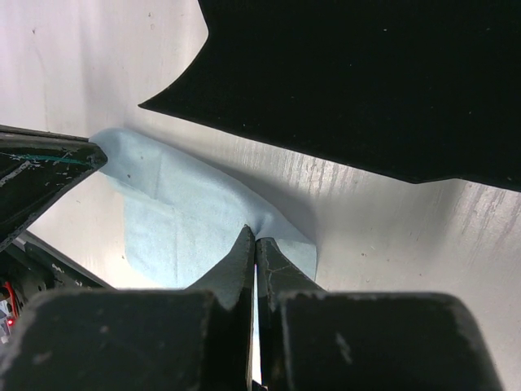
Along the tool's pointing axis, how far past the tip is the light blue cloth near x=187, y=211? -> 0.026 m
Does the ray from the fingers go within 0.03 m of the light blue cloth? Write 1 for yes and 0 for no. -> 0
